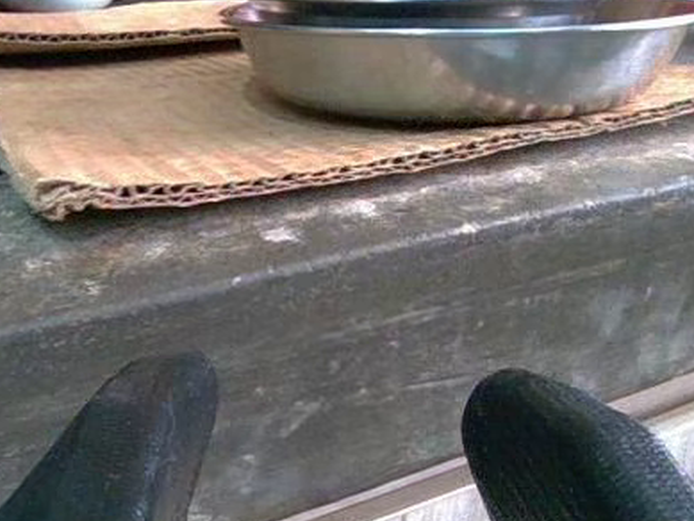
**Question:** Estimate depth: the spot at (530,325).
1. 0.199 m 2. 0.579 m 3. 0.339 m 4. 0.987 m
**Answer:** 1. 0.199 m

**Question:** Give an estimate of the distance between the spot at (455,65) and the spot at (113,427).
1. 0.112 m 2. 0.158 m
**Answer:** 2. 0.158 m

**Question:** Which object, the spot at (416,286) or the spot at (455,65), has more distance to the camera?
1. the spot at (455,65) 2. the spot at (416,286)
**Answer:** 1. the spot at (455,65)

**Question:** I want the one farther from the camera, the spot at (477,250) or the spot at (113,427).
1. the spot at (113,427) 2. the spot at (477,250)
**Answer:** 2. the spot at (477,250)

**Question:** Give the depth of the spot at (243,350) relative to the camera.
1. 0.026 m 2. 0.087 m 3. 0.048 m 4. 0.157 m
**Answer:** 4. 0.157 m

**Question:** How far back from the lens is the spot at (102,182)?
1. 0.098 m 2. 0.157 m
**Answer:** 2. 0.157 m

